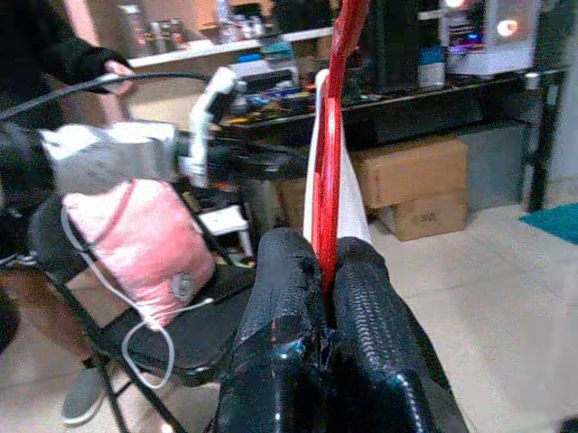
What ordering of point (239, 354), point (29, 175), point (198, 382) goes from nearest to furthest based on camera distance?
point (239, 354), point (29, 175), point (198, 382)

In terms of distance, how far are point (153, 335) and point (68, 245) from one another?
0.280m

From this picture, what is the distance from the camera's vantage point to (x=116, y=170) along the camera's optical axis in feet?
1.180

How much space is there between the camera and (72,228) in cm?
81.8

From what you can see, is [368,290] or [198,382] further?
[198,382]

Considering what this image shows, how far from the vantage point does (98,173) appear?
354 mm

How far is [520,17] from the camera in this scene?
4.470 feet

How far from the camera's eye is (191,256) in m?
0.954

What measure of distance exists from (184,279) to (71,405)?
1.958ft

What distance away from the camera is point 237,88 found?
0.337 m

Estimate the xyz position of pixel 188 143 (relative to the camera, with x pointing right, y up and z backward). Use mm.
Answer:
(-105, 72, -371)

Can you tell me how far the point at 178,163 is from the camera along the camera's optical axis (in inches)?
14.89

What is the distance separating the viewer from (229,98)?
339 millimetres

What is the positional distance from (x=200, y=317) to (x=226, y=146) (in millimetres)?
614

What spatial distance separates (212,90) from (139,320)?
0.732m

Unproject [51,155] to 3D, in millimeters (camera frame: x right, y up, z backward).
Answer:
(-218, 53, -329)

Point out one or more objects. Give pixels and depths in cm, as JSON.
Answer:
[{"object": "pink bag", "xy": [135, 244], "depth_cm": 83.2}]

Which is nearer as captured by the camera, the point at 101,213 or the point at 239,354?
the point at 239,354
